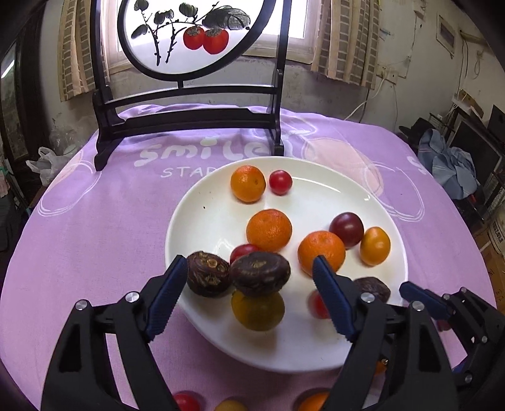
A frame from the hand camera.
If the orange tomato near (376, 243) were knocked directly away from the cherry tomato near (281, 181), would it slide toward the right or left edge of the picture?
Right.
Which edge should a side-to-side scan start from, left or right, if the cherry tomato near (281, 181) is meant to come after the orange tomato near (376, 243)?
Right.
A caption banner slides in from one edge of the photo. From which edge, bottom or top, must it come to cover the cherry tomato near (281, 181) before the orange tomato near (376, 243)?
Top.
